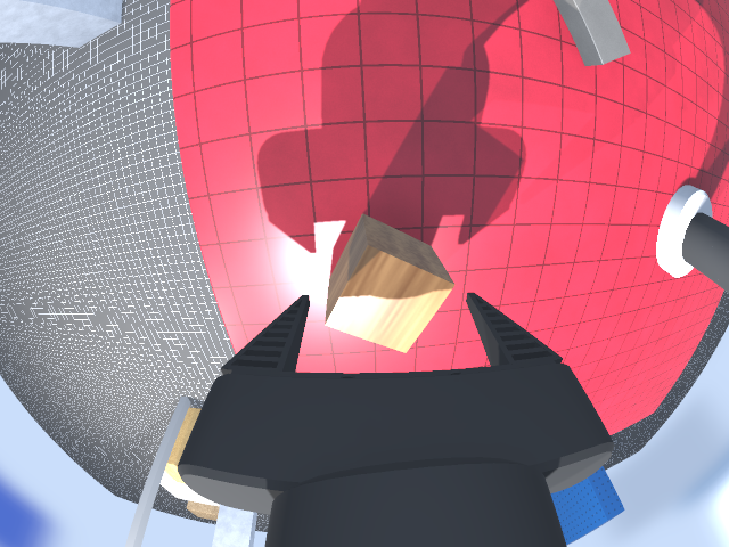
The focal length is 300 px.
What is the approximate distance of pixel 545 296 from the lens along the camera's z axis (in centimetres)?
20.1

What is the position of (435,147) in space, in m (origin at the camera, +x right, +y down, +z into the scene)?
(0.038, -0.067, 0.150)

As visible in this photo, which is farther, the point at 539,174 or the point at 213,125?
the point at 539,174

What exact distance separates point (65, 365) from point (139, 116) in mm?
1918

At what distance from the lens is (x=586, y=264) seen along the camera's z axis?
0.19 meters

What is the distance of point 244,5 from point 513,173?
179 mm

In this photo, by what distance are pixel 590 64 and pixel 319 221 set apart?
7.75 inches

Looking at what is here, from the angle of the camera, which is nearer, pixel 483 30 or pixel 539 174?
pixel 483 30

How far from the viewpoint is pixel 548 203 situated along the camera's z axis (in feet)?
0.55

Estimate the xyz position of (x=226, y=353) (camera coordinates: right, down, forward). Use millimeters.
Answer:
(-659, 382, 1312)

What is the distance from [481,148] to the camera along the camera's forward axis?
15.1 centimetres

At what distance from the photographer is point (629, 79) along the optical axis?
123 mm

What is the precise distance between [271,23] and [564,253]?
0.764 feet

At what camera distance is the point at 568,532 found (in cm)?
131.1

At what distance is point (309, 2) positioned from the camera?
0.359 feet

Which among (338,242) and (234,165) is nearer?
(234,165)

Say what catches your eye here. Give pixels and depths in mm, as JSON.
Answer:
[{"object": "block", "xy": [385, 286], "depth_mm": 136}]

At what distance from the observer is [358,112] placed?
140 mm
